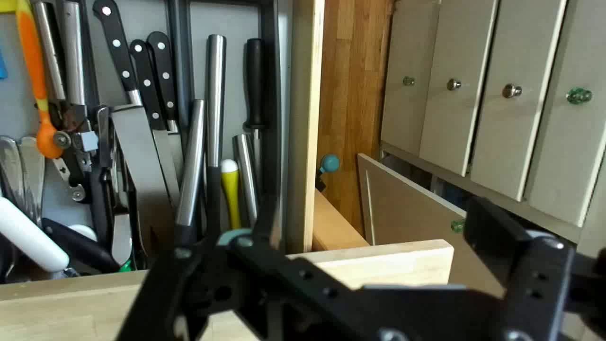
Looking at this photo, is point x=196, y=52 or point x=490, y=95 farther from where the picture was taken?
Point x=490, y=95.
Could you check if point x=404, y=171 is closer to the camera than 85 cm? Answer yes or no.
No.
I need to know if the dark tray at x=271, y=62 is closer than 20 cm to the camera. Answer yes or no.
No.
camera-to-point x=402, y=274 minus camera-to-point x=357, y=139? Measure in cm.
Approximately -94.1 cm.
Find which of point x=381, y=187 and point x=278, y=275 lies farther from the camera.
Point x=381, y=187.
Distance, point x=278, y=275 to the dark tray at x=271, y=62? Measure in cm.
Approximately 37.6 cm.
